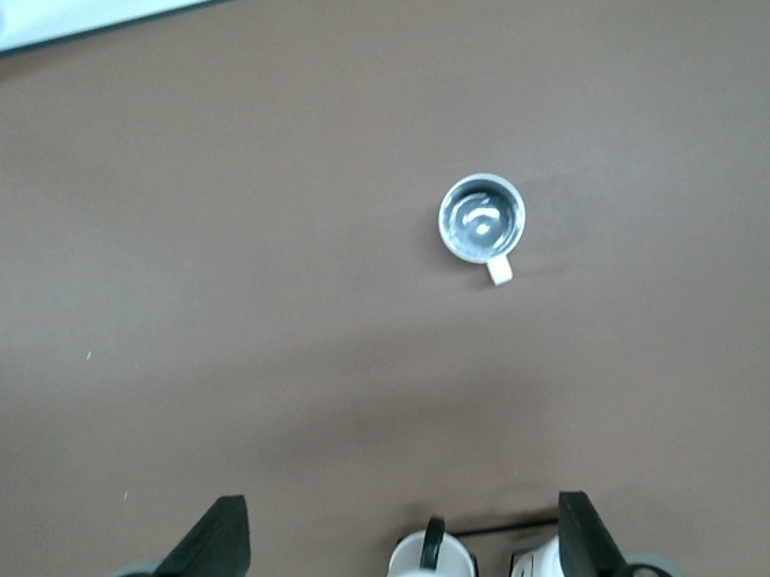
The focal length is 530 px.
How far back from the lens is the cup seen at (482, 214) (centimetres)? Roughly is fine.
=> About 56 cm
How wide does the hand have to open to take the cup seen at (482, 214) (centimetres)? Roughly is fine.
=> About 8 cm
